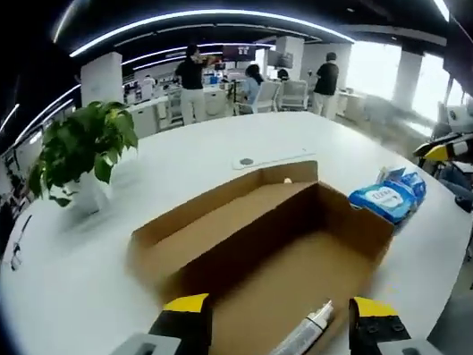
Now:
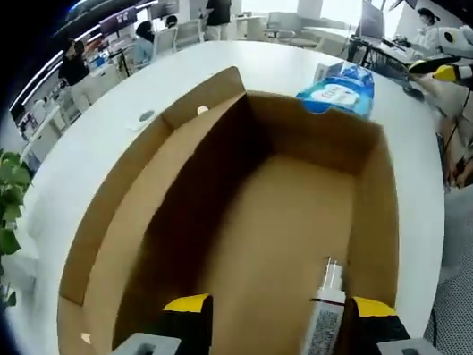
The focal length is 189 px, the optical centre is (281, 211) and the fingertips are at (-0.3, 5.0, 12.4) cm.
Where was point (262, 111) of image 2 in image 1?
[324, 196]
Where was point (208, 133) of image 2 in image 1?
[286, 200]
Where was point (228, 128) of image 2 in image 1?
[299, 201]
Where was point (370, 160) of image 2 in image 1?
[381, 250]
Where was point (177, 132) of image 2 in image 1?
[266, 187]
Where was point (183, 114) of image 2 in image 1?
[275, 177]
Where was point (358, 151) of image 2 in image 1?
[376, 242]
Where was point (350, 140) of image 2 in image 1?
[371, 232]
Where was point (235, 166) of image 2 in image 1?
[294, 226]
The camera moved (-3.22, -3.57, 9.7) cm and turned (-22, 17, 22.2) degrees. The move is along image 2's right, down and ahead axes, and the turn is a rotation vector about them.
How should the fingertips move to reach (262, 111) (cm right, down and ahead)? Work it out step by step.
In image 1: (324, 196)
Lens distortion: too large to triangulate
Estimated depth ≈ 18.2 cm
Right of the camera ≈ -2.0 cm
Down from the camera ≈ -10.8 cm
Offset = (right, down, depth) - fingertips = (-2.0, -10.8, 18.2) - (-0.3, 5.0, 12.4) = (-1.7, -15.8, 5.8) cm
If I closed now, would that point be between the fingertips? no
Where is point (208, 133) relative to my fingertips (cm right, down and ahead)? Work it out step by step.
In image 1: (286, 200)
Lens distortion: too large to triangulate
Estimated depth ≈ 13.5 cm
Right of the camera ≈ -5.9 cm
Down from the camera ≈ -6.3 cm
Offset = (right, down, depth) - fingertips = (-5.9, -6.3, 13.5) - (-0.3, 5.0, 12.4) = (-5.6, -11.3, 1.1) cm
If I closed now, would that point be between the fingertips? no
